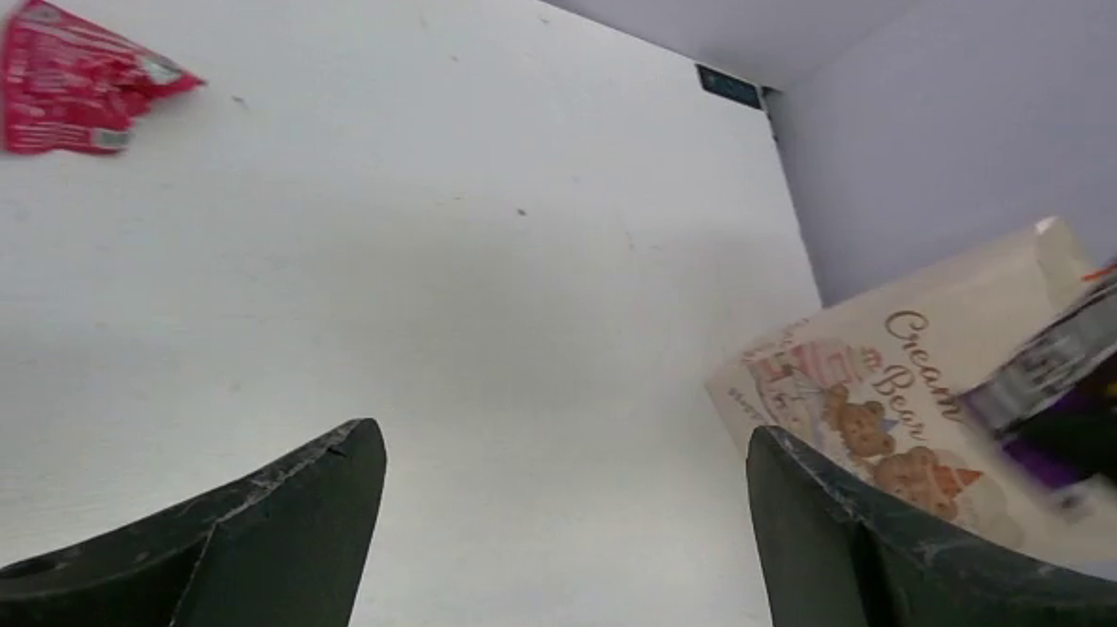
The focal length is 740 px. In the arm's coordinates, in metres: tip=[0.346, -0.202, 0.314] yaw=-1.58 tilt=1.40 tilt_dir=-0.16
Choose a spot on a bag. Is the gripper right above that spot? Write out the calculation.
Bag: pixel (863, 377)
Where the gripper would land: (189, 597)
Gap right in the image ≈ 0.385 m
Gap up in the image ≈ 0.178 m
Image right, in the arm's axes = (cos(yaw), sin(yaw)) = (cos(-1.58), sin(-1.58)) = (-0.009, -1.000)
Image up, in the arm's axes = (-sin(yaw), cos(yaw)) = (1.000, -0.009)
Move = gap right × image right + gap up × image up = 0.385 × (-0.009, -1.000) + 0.178 × (1.000, -0.009) = (0.175, -0.387) m
Target = tip + move = (0.346, -0.202) + (0.175, -0.387) = (0.521, -0.589) m
Length of the move = √(0.175² + (-0.387)²) = 0.425 m
Lined up (within 0.02 m)? 0.425 ≥ 0.02, so no
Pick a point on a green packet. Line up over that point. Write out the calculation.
Green packet: pixel (1099, 398)
Where the gripper would land: (189, 597)
Gap right in the image ≈ 0.167 m
Gap up in the image ≈ 0.038 m
Image right, in the arm's axes = (cos(yaw), sin(yaw)) = (cos(-1.58), sin(-1.58)) = (-0.009, -1.000)
Image up, in the arm's axes = (-sin(yaw), cos(yaw)) = (1.000, -0.009)
Move = gap right × image right + gap up × image up = 0.167 × (-0.009, -1.000) + 0.038 × (1.000, -0.009) = (0.036, -0.167) m
Target = tip + move = (0.346, -0.202) + (0.036, -0.167) = (0.382, -0.369) m
Length of the move = √(0.036² + (-0.167)²) = 0.171 m
Lined up to begin with (within 0.02 m)? 0.171 ≥ 0.02, so no
